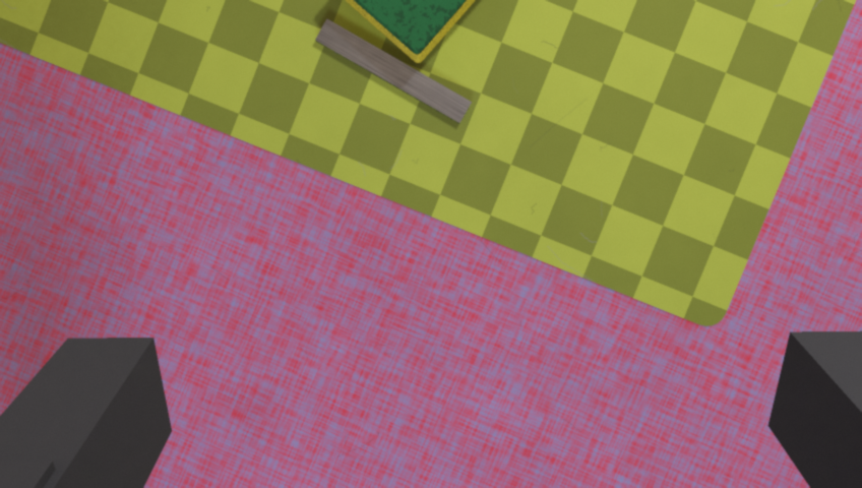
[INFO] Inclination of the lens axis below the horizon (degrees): 88 degrees
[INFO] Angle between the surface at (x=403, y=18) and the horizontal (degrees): 0 degrees
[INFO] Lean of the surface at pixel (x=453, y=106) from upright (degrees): 90 degrees
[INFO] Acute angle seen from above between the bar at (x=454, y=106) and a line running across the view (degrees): 30 degrees
